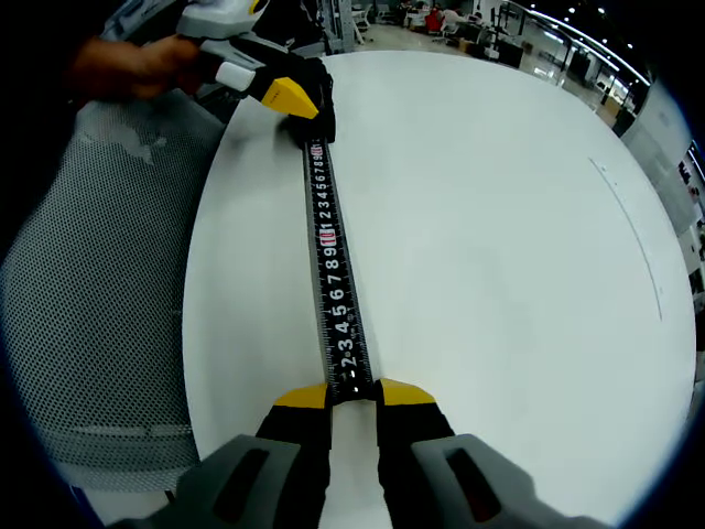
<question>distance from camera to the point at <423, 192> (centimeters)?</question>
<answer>approx. 17.9 centimetres</answer>
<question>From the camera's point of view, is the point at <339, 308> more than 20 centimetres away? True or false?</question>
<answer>false</answer>
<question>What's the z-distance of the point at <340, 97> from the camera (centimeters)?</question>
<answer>approx. 25.8 centimetres</answer>
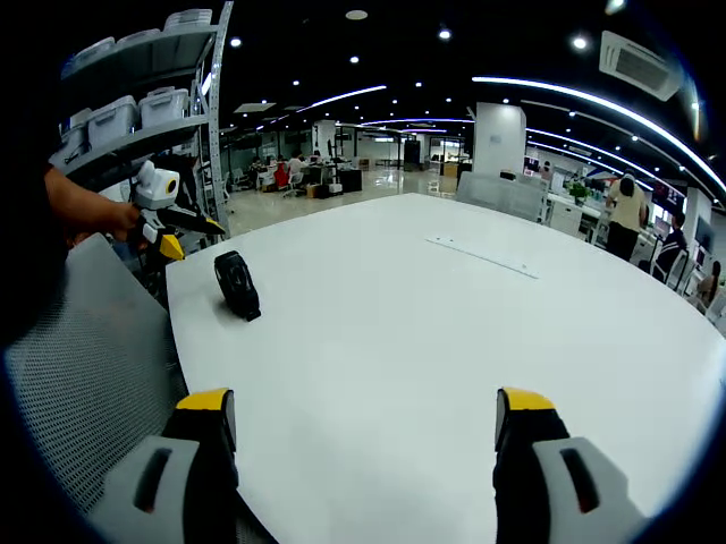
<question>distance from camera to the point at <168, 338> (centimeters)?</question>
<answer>approx. 27.9 centimetres</answer>
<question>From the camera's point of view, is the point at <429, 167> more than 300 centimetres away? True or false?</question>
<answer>true</answer>
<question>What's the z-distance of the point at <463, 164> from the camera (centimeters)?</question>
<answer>approx. 467.8 centimetres</answer>
